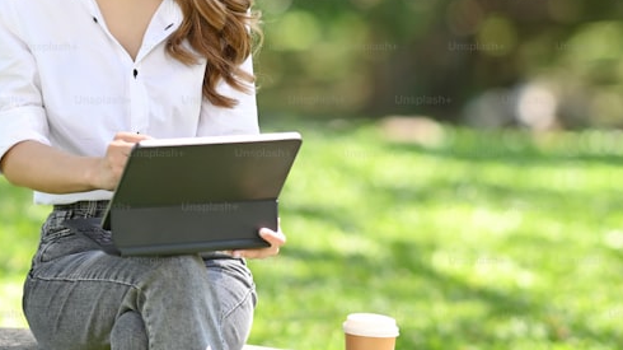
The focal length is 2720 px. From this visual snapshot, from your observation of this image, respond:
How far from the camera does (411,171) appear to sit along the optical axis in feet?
64.0

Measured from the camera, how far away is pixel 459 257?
48.8 ft

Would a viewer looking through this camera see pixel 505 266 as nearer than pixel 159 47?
No

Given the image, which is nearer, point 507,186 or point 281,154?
point 281,154

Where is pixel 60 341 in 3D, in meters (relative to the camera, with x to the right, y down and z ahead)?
(-0.57, 0.38, 6.19)

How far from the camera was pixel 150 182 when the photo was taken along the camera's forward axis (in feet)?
19.4

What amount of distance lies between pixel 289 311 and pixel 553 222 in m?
4.96

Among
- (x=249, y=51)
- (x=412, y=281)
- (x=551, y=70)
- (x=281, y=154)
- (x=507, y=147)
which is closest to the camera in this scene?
(x=281, y=154)

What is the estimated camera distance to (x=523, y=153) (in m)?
21.8

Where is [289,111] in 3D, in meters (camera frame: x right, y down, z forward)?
(-0.39, -1.12, 47.80)

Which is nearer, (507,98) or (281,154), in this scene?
(281,154)

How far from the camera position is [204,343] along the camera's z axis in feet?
19.0

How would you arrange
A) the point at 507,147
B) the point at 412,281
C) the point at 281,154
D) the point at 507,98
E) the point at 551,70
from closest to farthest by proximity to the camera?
the point at 281,154, the point at 412,281, the point at 507,147, the point at 507,98, the point at 551,70

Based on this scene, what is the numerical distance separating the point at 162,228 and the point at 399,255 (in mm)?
8836

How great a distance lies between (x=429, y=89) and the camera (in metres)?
36.8

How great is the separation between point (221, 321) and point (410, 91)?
30.7m

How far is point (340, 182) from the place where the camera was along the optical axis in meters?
18.4

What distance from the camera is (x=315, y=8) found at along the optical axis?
3215 centimetres

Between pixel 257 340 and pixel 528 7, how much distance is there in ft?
92.3

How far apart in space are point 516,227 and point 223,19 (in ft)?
31.3

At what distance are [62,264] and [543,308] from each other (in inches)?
265

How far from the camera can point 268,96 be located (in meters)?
51.7

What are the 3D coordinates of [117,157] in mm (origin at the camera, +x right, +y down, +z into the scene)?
(-430, -39, 6023)
